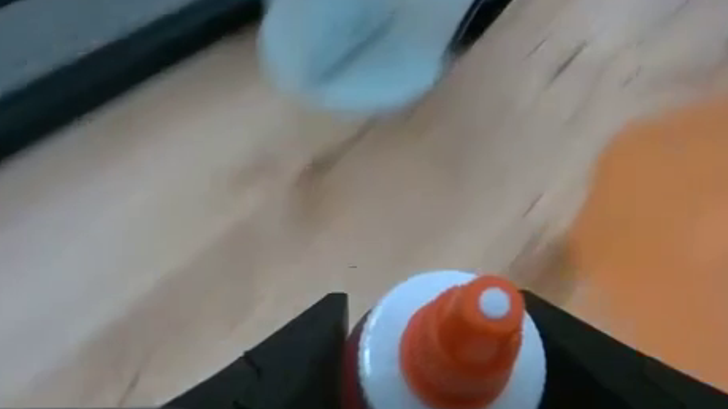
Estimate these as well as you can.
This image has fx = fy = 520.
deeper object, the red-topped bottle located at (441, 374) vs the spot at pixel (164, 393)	spot at pixel (164, 393)
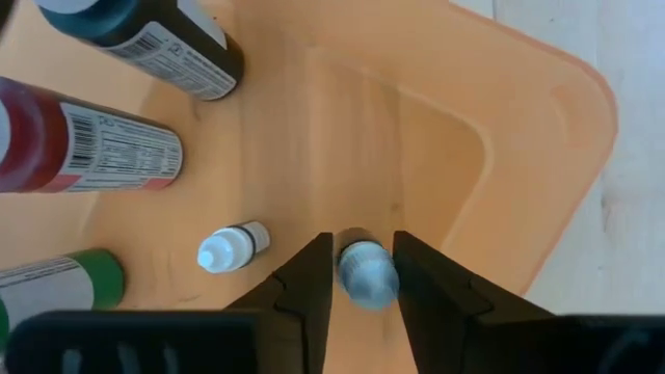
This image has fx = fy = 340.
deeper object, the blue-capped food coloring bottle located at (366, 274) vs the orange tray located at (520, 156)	orange tray
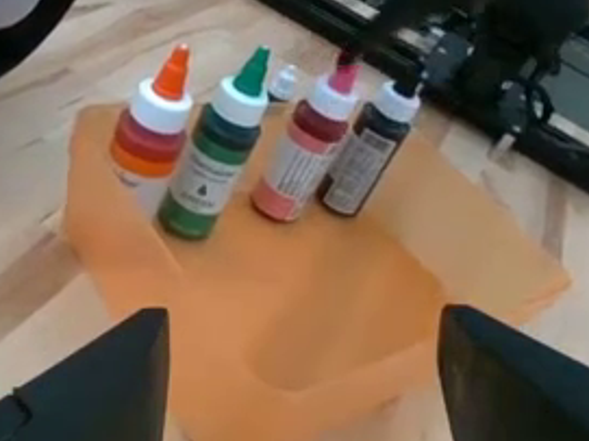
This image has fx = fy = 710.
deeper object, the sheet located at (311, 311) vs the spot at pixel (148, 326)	sheet located at (311, 311)
